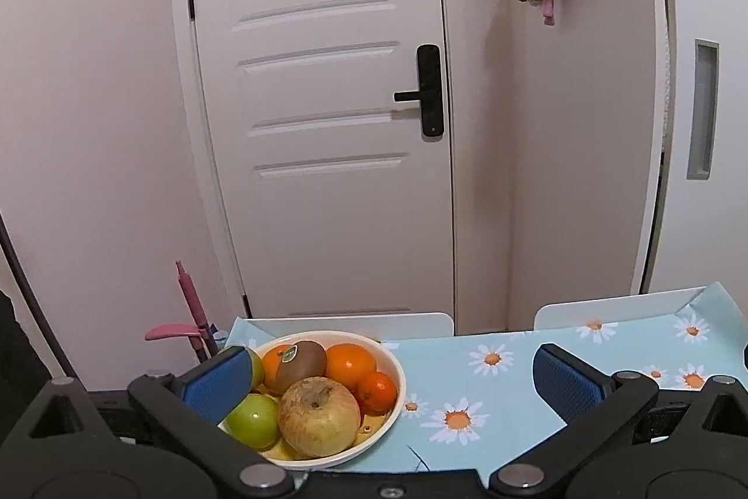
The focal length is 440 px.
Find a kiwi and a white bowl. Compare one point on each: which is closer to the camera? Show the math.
Kiwi: pixel (304, 361), depth ≈ 41.0 cm
White bowl: pixel (386, 361), depth ≈ 46.7 cm
Comparison: 41.0 < 46.7
Answer: kiwi
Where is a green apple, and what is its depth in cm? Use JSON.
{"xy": [252, 422], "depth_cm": 36.7}
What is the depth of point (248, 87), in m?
1.24
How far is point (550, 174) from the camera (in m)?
0.96
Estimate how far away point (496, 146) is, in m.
1.30
